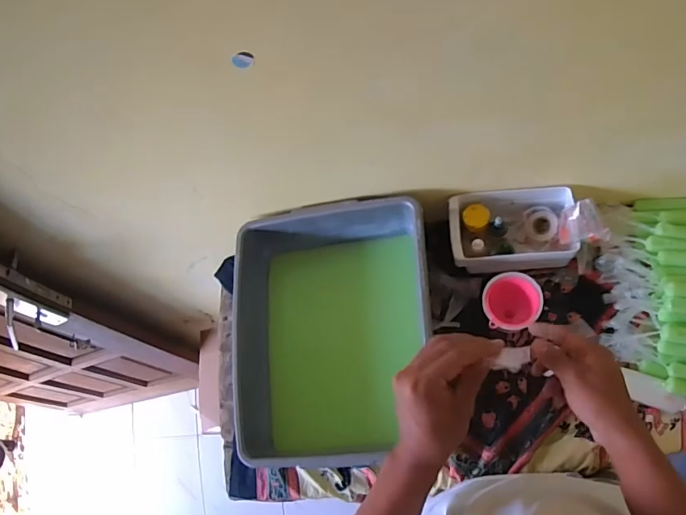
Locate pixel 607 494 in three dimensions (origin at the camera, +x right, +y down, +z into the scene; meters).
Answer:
(0.272, 0.249, 0.426)

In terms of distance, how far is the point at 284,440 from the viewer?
866mm

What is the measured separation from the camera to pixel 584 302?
2.514 feet

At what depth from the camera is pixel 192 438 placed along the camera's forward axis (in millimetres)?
1615

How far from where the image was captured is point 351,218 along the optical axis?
79.7 centimetres

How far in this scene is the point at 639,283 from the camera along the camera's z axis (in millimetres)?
709

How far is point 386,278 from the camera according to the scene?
0.85m

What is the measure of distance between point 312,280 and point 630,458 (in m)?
0.61

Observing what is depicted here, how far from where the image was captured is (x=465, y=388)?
43.4cm

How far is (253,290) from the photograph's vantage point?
2.618 ft

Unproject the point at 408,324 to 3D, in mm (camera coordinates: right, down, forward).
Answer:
(112, 114, 836)

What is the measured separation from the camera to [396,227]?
2.693ft

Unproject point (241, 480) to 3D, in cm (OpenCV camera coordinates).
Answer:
(-19.7, 37.2, 80.1)

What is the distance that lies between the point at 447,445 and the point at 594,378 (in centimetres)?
15.8
